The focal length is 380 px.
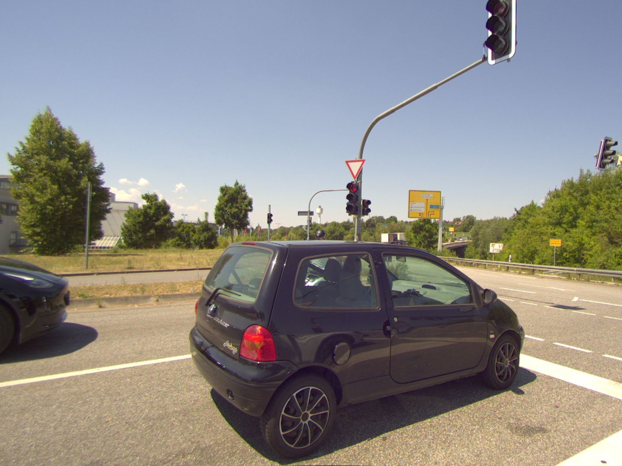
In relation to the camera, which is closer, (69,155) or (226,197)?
(69,155)

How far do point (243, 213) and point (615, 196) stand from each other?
3629 cm

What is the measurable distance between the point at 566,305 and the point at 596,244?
29176 mm

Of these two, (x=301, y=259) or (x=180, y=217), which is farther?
(x=180, y=217)

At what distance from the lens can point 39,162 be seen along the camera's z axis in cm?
2278

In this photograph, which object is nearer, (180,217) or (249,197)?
(249,197)

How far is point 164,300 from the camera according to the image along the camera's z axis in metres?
8.02

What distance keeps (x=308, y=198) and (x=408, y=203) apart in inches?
786

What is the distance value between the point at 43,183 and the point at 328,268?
78.9 feet

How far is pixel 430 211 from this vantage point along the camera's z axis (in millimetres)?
48932

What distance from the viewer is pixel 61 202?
22.4 meters

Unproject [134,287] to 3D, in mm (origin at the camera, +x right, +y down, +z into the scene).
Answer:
(-3716, 1111, 8321)

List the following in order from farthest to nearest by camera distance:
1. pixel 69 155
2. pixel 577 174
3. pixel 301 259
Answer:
pixel 577 174
pixel 69 155
pixel 301 259

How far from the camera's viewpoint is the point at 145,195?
42.2m

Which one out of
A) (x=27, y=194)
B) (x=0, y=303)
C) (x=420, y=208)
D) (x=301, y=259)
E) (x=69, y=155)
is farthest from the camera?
(x=420, y=208)

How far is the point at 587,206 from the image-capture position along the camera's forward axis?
115 ft

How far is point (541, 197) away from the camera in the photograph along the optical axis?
46.3 metres

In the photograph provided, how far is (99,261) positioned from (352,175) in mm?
11169

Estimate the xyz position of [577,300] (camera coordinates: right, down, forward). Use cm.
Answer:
(738, 180, 1016)

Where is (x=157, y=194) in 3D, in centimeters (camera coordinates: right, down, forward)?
(-1712, -416, 4395)

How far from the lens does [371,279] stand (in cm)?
308

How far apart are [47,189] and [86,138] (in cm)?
427

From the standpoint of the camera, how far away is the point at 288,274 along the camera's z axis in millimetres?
2692
